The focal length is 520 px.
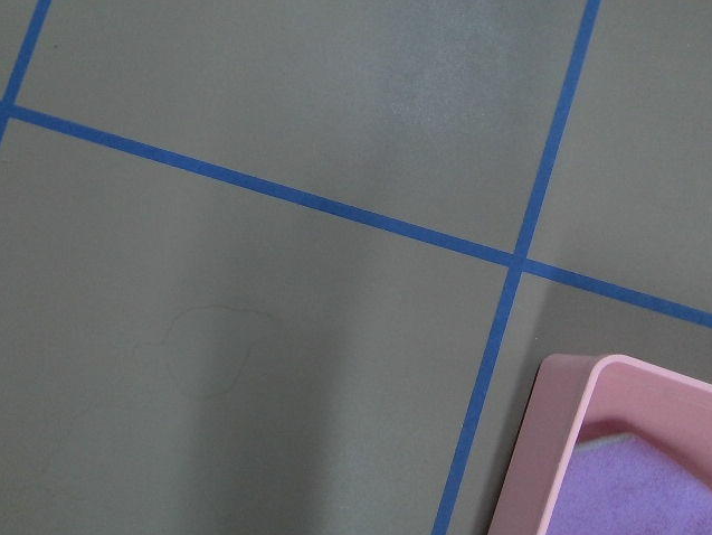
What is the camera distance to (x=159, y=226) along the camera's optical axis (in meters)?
0.386

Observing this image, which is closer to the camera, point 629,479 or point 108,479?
point 629,479

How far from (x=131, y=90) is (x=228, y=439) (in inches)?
10.70

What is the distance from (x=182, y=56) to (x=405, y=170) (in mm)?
191

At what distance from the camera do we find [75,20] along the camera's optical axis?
398mm

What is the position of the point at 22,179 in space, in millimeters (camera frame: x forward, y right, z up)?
(391, -252, 66)

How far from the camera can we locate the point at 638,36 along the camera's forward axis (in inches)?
15.25

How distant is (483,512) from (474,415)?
6.8cm

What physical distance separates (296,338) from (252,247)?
0.246ft

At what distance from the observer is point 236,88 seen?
392 millimetres

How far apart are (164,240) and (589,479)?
34.4cm

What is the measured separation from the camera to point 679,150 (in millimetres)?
381

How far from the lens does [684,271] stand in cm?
37.6

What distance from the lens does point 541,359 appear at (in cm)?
37.5

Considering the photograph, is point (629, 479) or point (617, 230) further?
point (617, 230)

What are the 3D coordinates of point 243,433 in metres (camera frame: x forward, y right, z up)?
(0.376, -0.082, -0.121)

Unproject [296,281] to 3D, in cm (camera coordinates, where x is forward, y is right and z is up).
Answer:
(38.2, -4.4, -1.0)

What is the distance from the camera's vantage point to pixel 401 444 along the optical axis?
0.373 m

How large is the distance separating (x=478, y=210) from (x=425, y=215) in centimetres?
4.0

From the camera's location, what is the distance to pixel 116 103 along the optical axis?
39.3 cm
